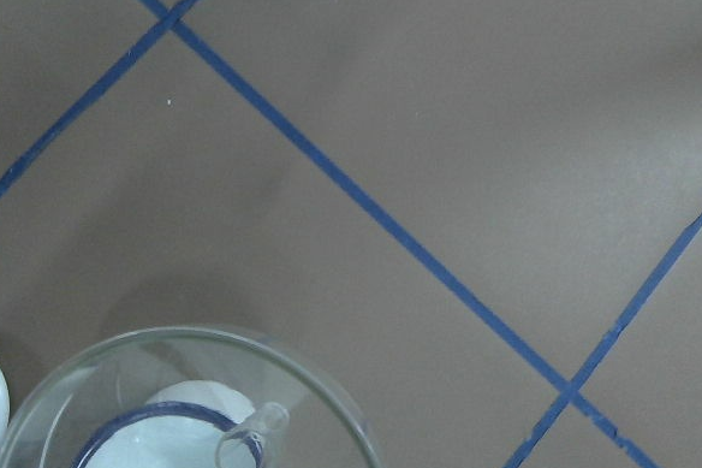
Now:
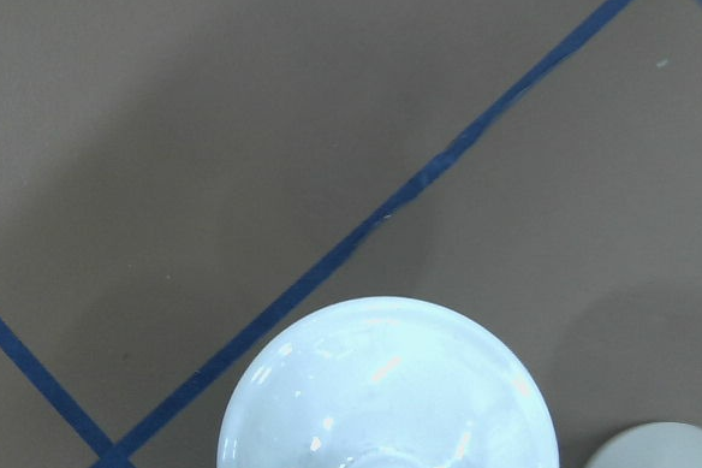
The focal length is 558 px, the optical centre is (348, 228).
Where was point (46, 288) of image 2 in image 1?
out of view
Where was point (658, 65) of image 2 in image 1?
[167, 101]
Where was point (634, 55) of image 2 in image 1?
[147, 96]
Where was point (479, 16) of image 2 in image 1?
[17, 75]
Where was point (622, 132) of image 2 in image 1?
[141, 156]
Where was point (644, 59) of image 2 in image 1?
[156, 98]
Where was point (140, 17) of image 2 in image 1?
out of view
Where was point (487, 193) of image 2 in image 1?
[33, 212]
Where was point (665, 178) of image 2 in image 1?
[179, 188]
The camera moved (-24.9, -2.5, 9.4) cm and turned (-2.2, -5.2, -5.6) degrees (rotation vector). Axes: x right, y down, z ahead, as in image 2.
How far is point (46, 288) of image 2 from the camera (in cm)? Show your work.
Same point in image 1: out of view, so can't triangulate
Depth ≈ 28.9 cm
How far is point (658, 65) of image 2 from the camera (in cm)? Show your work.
Same point in image 1: (167, 101)
Lens distortion: small
Without the rotation = (167, 101) rotated by (2.2, 5.2, 5.6) degrees = (234, 67)
Shift in x = 234 - 658 = -424 px
Pixels from centre = 234 - 348 = -114 px
Depth = (focal length * move right - pixels from centre * move ahead) / shift = (558 * (-24.9) - (-114) * 9.4) / (-424) = (-13894.2 - (-1071.6)) / (-424) = -12822.6 / (-424) = 30.2 cm
